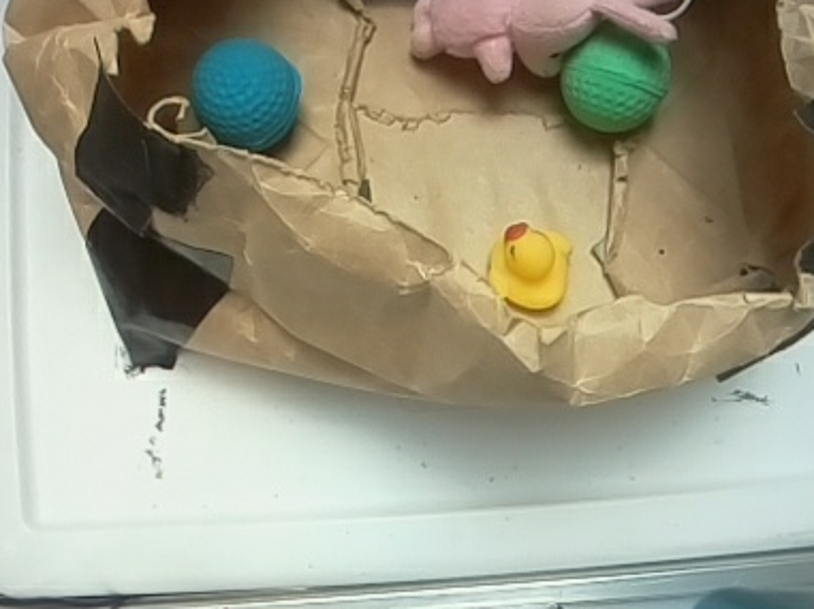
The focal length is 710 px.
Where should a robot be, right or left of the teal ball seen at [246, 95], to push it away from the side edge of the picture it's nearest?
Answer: left
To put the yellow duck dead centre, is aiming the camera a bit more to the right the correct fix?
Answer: yes
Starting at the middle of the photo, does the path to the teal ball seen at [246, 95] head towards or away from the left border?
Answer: towards
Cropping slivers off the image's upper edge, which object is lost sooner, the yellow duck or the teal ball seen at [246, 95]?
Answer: the teal ball
